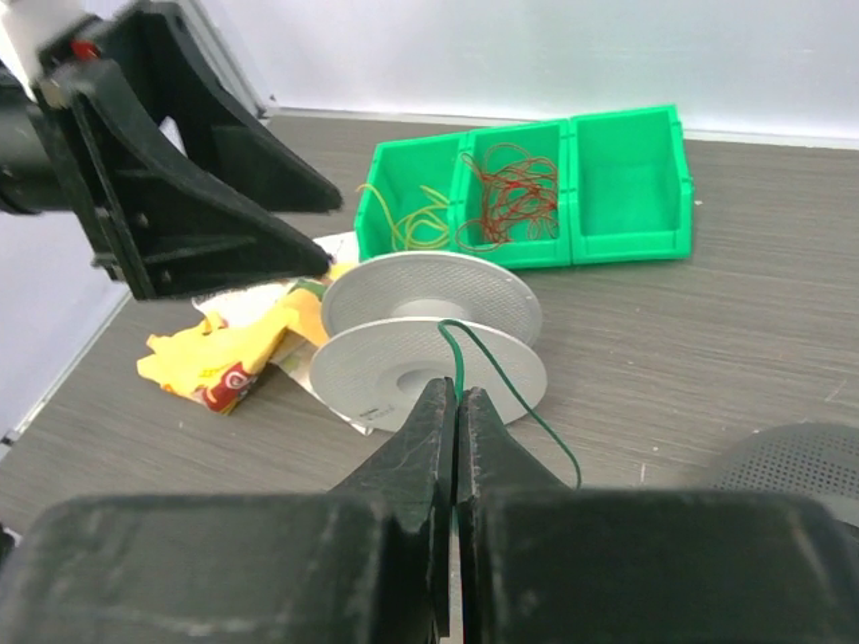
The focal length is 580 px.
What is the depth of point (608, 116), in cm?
66.2
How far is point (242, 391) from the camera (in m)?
0.62
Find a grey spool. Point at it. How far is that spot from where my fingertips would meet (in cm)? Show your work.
Where the fingertips would meet: pixel (457, 399), depth ≈ 14.9 cm
Grey spool: pixel (415, 282), depth ≈ 47.7 cm
Forward = object depth − fingertip depth = 47.7 − 14.9 = 32.8 cm
Right of the fingertips ≈ -4.1 cm
Down from the fingertips ≈ -5.6 cm
Straight-line distance = √(forward² + right² + down²) = √(32.8² + (-4.1)² + (-5.6)²) = 33.5 cm
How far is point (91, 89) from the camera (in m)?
0.20
